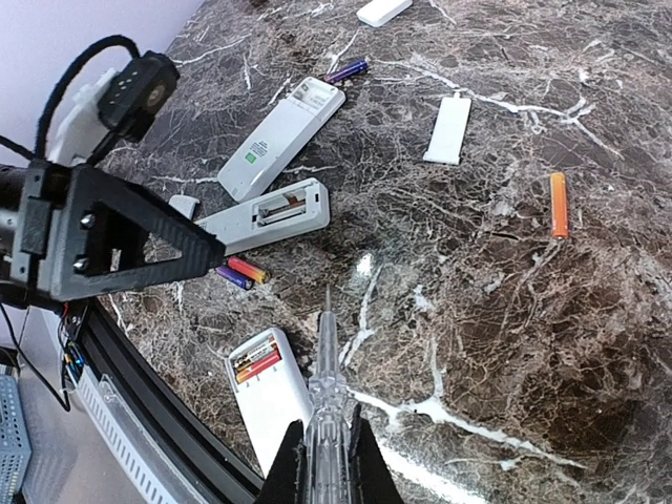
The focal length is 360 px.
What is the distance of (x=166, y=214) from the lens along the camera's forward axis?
159 mm

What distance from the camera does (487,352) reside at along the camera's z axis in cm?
19.1

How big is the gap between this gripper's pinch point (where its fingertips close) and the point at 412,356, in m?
0.130

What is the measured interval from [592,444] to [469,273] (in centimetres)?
13.0

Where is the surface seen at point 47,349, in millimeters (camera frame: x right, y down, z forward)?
(-468, 162, 465)

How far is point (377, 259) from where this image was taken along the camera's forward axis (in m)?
0.244

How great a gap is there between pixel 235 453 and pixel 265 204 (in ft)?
0.659

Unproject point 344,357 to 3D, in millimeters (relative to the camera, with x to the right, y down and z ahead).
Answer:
(12, 70, 233)

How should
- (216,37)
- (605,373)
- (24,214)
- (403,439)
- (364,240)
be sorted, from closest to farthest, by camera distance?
(24,214) → (605,373) → (403,439) → (364,240) → (216,37)

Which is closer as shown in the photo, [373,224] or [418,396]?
[418,396]

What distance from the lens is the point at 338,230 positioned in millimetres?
266

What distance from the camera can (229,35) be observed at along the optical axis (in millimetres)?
477

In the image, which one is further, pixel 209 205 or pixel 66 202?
pixel 209 205

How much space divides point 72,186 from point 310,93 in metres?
0.234

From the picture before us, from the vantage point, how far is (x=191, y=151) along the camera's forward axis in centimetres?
40.2

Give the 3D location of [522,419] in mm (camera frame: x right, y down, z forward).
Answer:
(111, 94, 168)

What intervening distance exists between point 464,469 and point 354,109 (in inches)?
11.28

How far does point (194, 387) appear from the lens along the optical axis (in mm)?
286

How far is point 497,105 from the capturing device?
234 millimetres

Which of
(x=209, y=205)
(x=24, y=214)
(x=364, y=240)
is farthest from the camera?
(x=209, y=205)

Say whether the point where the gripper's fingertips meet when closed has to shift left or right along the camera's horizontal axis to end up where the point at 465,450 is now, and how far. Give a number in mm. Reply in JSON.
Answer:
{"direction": "right", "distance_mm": 81}

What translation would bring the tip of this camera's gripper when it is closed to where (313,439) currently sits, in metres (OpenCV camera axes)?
(-0.004, -0.006, -0.013)

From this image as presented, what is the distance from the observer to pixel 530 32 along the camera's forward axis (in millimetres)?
237

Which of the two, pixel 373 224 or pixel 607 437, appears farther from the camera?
pixel 373 224

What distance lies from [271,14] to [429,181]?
0.385 meters

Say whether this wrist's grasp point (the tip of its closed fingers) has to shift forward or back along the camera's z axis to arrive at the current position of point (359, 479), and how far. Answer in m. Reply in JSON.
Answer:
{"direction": "back", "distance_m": 0.030}

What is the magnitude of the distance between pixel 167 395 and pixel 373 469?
0.968 feet
